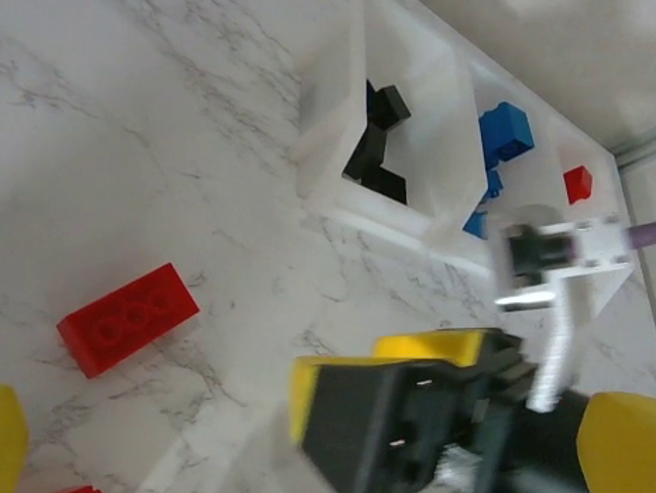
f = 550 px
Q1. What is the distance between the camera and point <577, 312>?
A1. ~21.0 cm

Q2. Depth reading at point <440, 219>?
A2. ~42.6 cm

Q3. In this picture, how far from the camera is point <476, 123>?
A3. ~44.9 cm

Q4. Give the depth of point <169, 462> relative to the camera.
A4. ~28.1 cm

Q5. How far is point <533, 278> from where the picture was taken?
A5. ~21.1 cm

